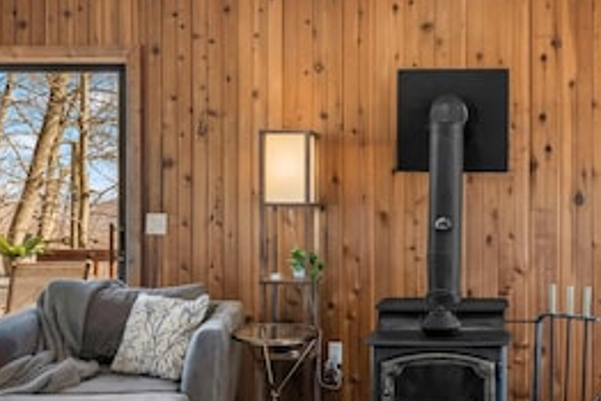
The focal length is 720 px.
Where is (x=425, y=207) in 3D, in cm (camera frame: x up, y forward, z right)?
(-4, 411, 73)

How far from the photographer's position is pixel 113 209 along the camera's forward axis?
4.74 meters

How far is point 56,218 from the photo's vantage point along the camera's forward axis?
4.88 metres

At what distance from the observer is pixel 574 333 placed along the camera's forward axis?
3.92m

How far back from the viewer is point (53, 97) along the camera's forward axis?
15.9 feet

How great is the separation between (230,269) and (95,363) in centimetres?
96

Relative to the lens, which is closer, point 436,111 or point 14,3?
point 436,111

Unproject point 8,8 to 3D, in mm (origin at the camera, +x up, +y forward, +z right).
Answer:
(1131, 4761, -1667)

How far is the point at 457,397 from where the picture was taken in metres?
3.15

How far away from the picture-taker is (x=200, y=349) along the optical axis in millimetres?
3258

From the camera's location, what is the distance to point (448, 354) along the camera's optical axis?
3.07 metres

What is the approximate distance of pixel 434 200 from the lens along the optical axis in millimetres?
3500

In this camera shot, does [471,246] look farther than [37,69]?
No

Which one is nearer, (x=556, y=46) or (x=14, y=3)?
(x=556, y=46)

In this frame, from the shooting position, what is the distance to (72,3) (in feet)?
15.3

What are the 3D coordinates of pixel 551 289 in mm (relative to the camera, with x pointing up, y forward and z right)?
(-470, 3607, 1318)

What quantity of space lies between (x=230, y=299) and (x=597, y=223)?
2.19 m

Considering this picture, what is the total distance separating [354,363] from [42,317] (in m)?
1.63

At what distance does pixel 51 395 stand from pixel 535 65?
2.92 m

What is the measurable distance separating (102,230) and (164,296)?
1.15 meters

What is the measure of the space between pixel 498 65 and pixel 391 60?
0.62 meters
